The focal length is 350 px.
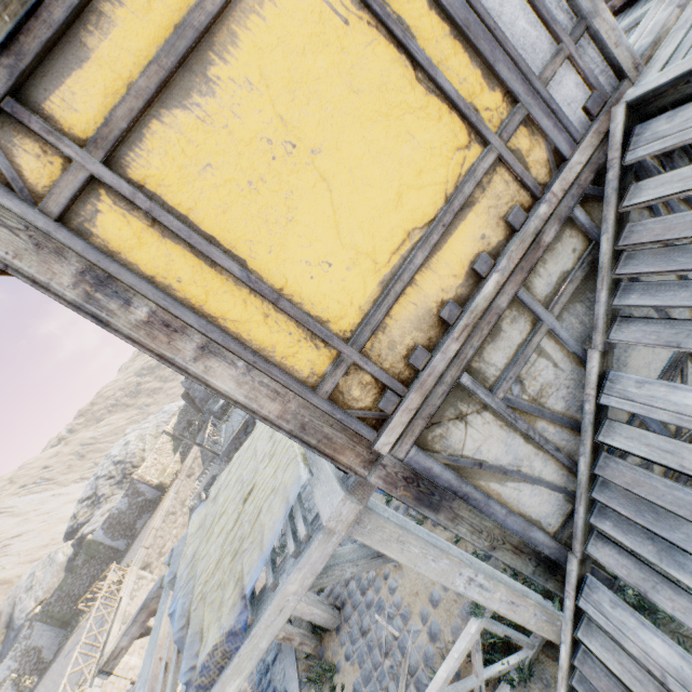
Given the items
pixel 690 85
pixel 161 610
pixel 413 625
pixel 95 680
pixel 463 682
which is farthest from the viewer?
pixel 95 680

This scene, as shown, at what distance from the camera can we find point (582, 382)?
2.92 metres

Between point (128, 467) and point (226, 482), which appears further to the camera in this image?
point (128, 467)

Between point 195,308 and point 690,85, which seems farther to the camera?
point 690,85

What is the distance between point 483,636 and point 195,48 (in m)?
5.86

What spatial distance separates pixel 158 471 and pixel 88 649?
14.2m

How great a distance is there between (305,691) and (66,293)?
7096 mm

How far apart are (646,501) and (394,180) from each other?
2.91 meters

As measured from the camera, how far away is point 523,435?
282 cm

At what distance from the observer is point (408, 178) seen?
2301 mm

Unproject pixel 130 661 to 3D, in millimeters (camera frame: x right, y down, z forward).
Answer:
(-10657, 15571, 17094)

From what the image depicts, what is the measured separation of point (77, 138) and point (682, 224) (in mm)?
3583

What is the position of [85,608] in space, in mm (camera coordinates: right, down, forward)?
(-19200, 19360, 25547)

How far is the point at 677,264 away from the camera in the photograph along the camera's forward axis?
2.24 m

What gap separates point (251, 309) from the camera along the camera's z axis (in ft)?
7.00

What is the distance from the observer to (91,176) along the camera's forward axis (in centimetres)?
180

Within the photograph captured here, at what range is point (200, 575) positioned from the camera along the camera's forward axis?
3541mm

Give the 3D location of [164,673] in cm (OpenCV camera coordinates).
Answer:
(-164, 296, 313)

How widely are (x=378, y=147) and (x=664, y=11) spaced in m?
2.76

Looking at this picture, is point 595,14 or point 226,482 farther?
point 226,482

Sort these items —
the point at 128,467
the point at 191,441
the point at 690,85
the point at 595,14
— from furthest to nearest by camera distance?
the point at 128,467 → the point at 191,441 → the point at 595,14 → the point at 690,85

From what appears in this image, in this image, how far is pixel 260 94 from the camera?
1.99 metres

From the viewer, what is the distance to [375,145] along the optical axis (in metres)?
2.21
